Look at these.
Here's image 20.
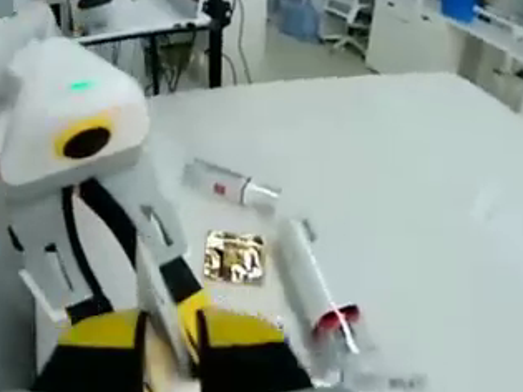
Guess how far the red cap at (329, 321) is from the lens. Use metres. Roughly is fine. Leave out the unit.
0.28
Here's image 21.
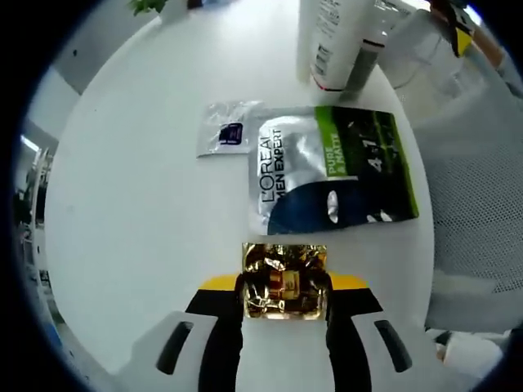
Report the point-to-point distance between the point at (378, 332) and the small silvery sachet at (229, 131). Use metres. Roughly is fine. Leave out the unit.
0.18
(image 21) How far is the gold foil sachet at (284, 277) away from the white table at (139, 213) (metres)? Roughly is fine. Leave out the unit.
0.16
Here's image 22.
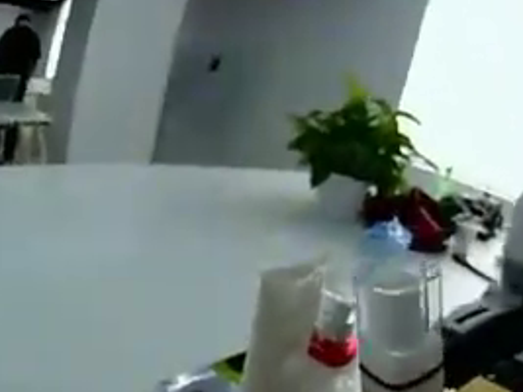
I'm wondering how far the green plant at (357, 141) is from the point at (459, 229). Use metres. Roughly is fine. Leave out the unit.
0.41
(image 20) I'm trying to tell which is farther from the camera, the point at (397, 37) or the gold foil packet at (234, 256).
point at (397, 37)
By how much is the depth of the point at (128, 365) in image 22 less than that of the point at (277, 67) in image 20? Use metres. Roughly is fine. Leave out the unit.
2.31
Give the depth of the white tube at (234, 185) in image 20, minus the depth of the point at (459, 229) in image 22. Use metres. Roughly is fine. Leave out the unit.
-0.71
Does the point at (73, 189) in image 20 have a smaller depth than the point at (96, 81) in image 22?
yes
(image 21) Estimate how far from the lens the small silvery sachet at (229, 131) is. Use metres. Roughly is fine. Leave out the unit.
0.15
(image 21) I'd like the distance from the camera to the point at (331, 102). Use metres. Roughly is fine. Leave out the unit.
0.14
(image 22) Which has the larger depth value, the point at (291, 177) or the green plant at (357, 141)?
point at (291, 177)
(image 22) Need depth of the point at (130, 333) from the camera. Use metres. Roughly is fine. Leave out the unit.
0.42
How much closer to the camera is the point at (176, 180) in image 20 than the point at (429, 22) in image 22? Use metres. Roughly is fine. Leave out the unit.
1.83
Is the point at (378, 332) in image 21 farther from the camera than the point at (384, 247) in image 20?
no
